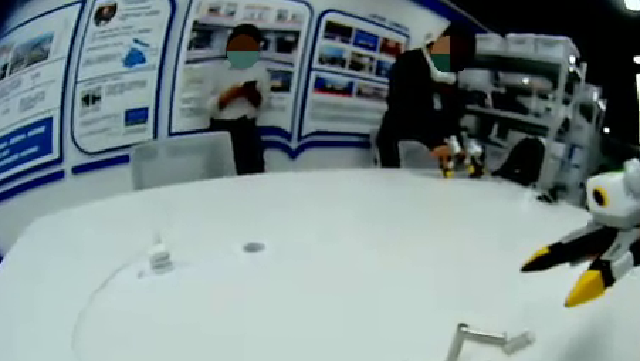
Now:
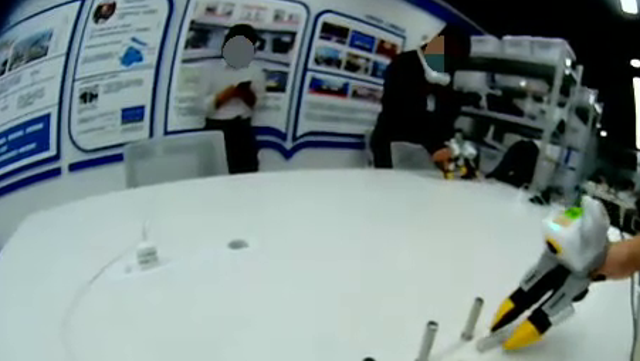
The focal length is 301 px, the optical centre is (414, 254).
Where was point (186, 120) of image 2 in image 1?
[190, 120]
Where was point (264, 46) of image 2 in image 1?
[268, 46]
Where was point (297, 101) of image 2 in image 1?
[302, 101]
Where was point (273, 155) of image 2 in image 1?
[278, 155]
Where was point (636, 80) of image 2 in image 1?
[639, 76]
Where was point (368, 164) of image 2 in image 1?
[374, 163]
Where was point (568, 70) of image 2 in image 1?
[572, 67]
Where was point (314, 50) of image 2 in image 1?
[318, 49]
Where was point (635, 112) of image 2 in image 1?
[638, 109]
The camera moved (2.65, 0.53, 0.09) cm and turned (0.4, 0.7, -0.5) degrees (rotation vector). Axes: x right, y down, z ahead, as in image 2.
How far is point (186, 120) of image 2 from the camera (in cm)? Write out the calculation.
Match in image 1: (190, 120)
Lens distortion: too large to triangulate
Depth by eye ≈ 139.2 cm
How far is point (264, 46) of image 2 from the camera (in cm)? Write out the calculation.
Match in image 1: (268, 46)
Lens distortion: too large to triangulate
Depth by eye ≈ 154.4 cm
